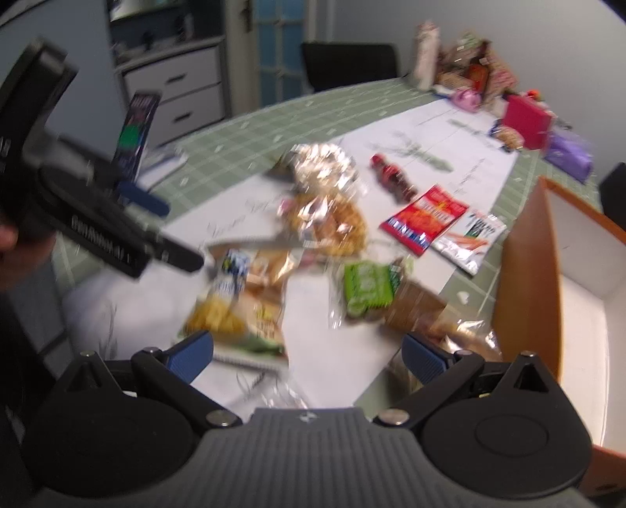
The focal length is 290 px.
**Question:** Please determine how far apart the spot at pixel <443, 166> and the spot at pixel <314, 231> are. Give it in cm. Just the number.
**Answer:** 31.5

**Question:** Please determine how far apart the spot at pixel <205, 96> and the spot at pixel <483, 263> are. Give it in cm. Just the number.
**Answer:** 208.5

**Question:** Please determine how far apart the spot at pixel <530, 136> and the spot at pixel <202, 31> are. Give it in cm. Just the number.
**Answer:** 223.4

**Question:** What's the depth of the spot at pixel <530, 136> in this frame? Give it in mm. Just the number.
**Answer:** 566

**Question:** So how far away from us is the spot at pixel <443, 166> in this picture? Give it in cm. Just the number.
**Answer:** 45.6

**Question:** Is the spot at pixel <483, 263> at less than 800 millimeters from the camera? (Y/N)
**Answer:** Y

